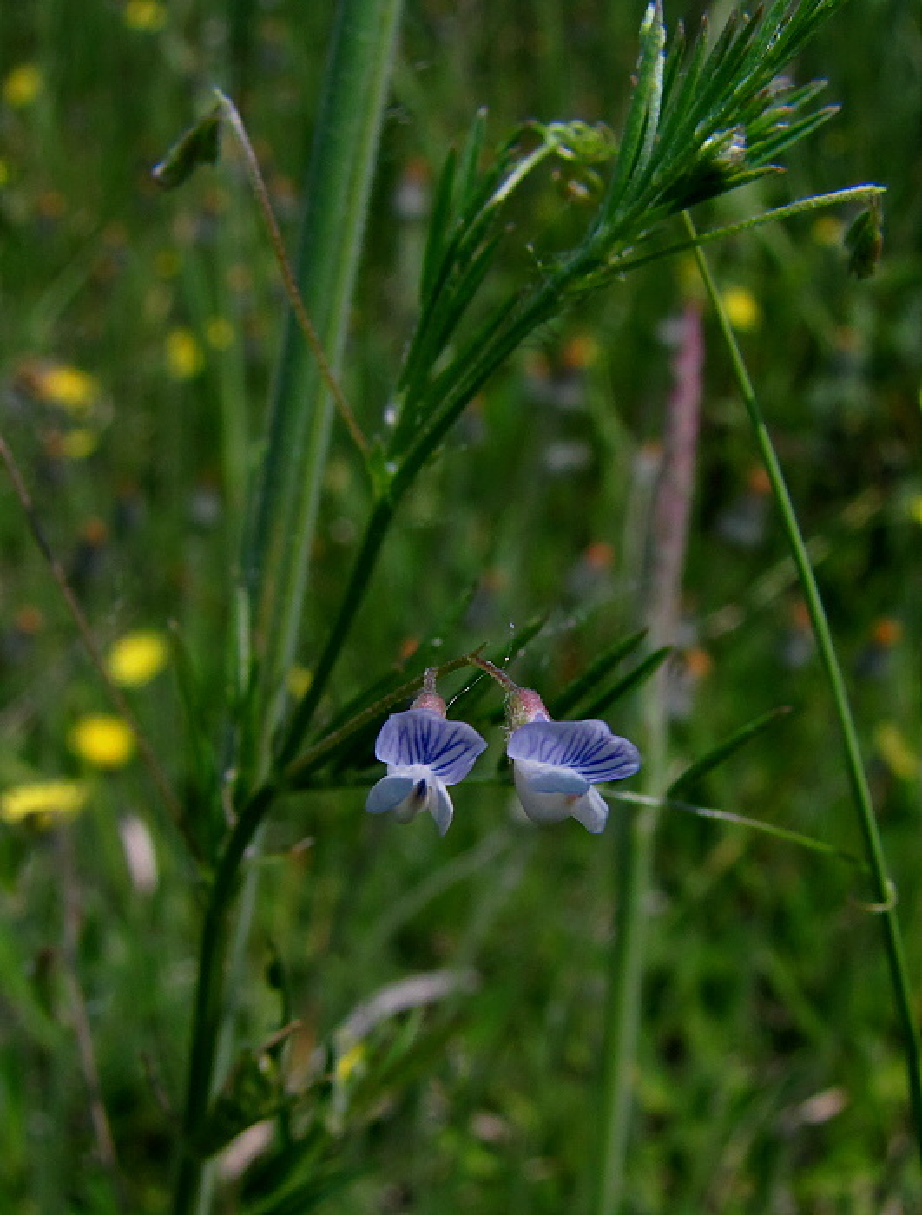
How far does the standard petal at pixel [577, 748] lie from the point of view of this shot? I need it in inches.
Somewhere near 4.4 in.
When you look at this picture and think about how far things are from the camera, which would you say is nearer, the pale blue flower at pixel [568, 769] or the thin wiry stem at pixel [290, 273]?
The pale blue flower is nearer.
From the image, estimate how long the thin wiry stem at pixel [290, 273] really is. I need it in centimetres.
I'd guess 2.7 cm.
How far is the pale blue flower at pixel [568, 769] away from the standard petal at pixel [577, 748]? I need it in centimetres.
About 0.2 cm apart.
